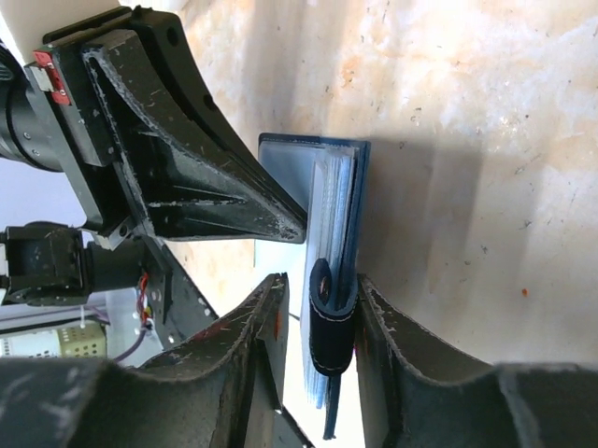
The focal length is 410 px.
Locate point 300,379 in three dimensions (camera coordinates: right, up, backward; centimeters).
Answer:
(0.1, -9.4, -24.4)

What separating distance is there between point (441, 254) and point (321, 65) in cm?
11.7

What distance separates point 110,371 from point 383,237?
152mm

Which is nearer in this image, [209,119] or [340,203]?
[340,203]

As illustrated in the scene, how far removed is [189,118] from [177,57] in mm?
27

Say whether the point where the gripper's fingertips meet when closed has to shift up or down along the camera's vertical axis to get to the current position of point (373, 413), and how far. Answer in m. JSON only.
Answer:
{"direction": "down", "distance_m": 0.019}

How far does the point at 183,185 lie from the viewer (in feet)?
0.681

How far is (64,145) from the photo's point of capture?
0.177 metres

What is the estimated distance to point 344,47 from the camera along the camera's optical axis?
19.2 centimetres

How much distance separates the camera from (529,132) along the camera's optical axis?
0.120 metres

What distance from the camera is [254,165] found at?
204 millimetres

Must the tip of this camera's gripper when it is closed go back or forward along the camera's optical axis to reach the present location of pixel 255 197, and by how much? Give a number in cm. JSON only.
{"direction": "forward", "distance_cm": 5.0}

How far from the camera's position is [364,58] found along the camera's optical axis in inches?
7.09

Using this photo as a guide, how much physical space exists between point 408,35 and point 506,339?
12.1 centimetres

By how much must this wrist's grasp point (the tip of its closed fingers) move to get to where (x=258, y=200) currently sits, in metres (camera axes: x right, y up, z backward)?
(-0.027, 0.033, -0.051)

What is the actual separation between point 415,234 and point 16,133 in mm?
189

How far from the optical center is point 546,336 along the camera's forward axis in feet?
0.391

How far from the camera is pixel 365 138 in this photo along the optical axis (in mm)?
183

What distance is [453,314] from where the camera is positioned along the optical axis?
14.8cm

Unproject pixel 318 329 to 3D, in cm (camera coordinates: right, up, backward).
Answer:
(0.6, -3.3, -12.6)

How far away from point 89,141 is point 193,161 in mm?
43

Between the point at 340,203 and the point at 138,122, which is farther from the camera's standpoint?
the point at 138,122

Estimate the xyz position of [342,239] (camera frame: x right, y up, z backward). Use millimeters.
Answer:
(14, -5, -123)

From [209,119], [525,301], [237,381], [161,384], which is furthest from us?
[209,119]

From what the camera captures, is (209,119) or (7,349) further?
(7,349)

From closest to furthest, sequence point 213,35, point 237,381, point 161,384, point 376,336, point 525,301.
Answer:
point 161,384 < point 237,381 < point 376,336 < point 525,301 < point 213,35

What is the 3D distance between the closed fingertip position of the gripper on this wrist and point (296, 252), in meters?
0.089
